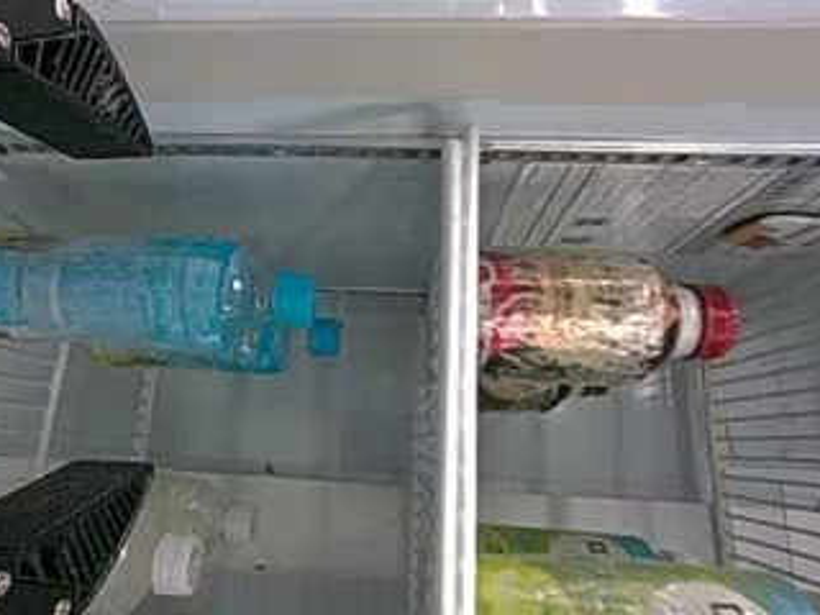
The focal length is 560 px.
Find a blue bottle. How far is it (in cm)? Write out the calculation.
Pixel: (178, 298)
Endpoints: (119, 348), (130, 238)
Size in the image = sqrt((130 - 119)^2 + (348 - 238)^2) = 111 px
Physical size: about 5.9 cm
Distance from the camera = focal length * physical size / size in the image = 560 * 5.9 / 111 = 29.8 cm
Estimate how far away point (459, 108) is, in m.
0.265
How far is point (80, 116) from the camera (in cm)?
14.7
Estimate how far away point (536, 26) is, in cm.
21.2
